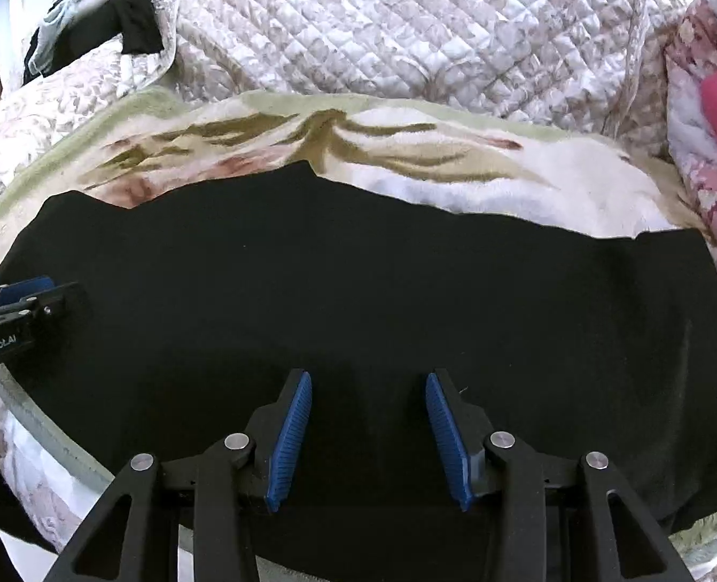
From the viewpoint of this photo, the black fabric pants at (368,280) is 160 millimetres away.
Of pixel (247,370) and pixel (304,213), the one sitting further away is pixel (304,213).
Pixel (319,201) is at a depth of 206 millimetres.
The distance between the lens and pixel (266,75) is 425 millimetres.
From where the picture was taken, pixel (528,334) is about 131 millimetres away.
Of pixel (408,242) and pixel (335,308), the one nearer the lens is pixel (335,308).
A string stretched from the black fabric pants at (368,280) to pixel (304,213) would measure 70 millimetres.
